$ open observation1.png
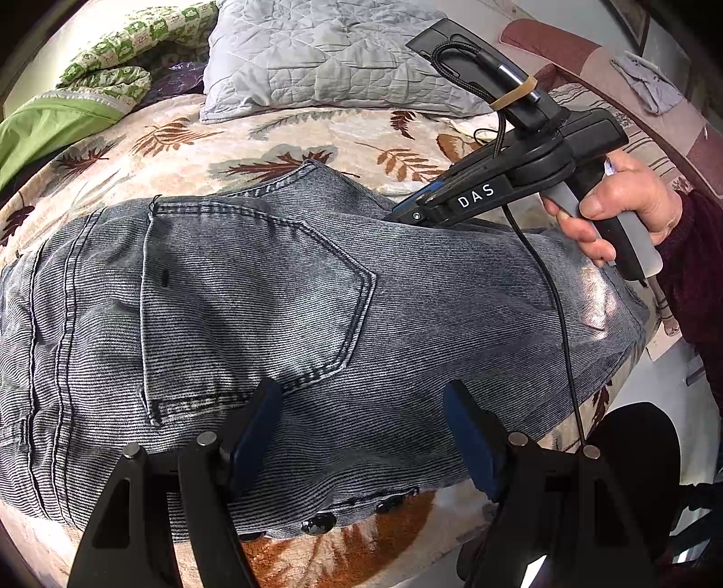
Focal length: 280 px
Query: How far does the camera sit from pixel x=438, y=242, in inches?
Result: 6.8 inches
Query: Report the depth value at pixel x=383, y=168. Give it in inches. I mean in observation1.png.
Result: 11.4 inches
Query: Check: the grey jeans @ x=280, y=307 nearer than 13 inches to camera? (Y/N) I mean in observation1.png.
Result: Y
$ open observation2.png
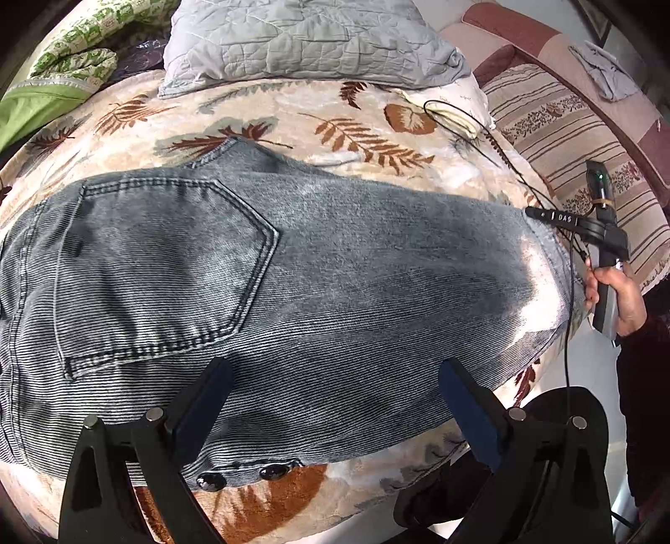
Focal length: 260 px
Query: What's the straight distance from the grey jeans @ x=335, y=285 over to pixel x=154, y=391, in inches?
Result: 4.4 inches
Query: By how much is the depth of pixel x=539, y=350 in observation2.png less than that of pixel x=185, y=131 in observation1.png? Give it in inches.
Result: 4.0 inches
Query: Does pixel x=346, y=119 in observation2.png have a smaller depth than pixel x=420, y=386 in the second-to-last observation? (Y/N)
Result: N
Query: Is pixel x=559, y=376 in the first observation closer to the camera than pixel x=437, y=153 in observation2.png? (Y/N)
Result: Y
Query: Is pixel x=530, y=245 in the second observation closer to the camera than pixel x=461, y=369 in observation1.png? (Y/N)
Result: N
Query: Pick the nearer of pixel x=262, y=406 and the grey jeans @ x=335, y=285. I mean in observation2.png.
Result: Pixel x=262, y=406
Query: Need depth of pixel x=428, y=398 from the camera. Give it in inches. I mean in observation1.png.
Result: 5.1 inches
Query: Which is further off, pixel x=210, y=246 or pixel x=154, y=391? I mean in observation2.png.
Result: Pixel x=210, y=246
